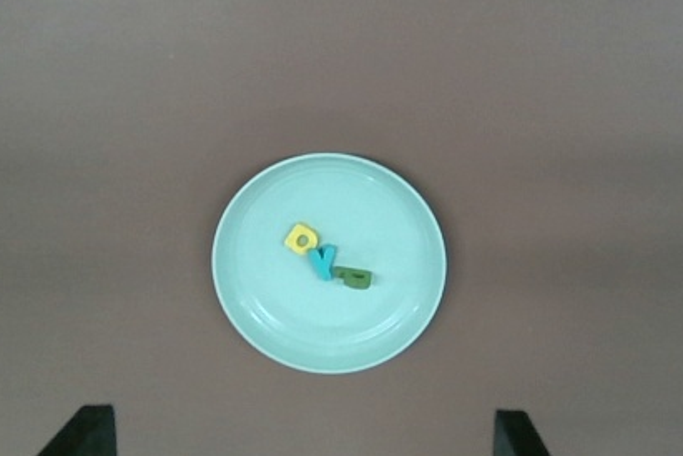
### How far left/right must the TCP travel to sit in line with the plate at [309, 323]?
2.4 centimeters left

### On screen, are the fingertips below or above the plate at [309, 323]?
below

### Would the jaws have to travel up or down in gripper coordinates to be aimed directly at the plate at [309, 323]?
down

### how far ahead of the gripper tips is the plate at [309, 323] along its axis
40.9 centimeters

